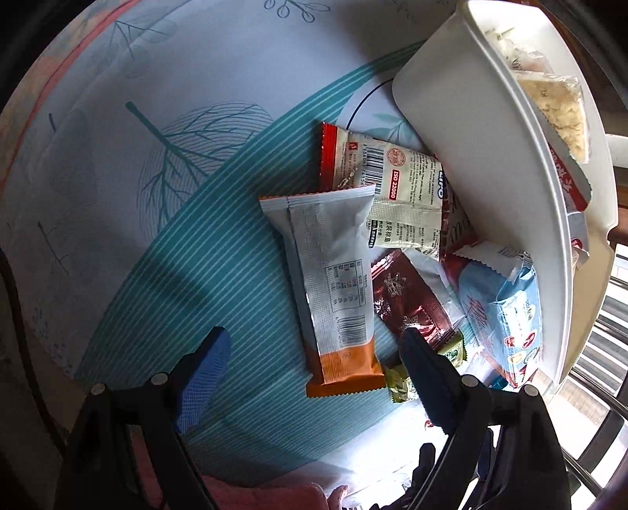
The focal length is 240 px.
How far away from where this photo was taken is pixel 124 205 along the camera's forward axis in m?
0.109

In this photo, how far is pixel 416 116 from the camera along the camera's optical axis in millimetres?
112

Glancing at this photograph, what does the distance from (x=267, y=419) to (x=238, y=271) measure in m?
0.124

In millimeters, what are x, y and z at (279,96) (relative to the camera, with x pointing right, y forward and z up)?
(-19, 111, 96)

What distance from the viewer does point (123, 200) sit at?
108mm

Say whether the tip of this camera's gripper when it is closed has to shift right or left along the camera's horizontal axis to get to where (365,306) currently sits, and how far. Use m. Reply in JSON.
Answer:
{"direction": "right", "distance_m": 0.027}

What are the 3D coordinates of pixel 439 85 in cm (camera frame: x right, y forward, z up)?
(5.9, 7.7, 8.4)

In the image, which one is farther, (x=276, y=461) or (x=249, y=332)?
(x=276, y=461)

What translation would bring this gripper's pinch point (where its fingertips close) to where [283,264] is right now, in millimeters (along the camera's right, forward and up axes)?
(-16, 5, 36)

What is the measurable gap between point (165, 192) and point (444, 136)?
159mm

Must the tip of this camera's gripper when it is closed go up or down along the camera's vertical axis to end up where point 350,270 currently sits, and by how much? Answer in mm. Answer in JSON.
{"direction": "up", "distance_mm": 33}

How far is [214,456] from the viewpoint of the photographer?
0.168 m

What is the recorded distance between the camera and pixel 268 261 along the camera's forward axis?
5.25 inches

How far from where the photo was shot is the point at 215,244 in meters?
0.126

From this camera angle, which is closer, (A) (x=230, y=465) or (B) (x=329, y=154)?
(B) (x=329, y=154)

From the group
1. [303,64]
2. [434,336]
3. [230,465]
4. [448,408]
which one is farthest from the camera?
[230,465]

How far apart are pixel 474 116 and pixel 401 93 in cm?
5.2

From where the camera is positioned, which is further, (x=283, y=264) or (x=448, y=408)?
(x=283, y=264)

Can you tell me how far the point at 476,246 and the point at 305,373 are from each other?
147 mm

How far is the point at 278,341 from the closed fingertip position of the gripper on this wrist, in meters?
0.029

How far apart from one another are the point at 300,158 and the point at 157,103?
0.098m

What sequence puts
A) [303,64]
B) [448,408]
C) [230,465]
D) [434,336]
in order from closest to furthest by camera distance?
[448,408] → [303,64] → [434,336] → [230,465]

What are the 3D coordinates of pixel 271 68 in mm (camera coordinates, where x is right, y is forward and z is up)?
(-24, 105, 116)

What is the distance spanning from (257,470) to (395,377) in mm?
181

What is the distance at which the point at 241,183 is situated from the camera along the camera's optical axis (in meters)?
0.121

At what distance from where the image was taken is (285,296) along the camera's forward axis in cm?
14.0

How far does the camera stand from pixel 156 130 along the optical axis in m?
0.103
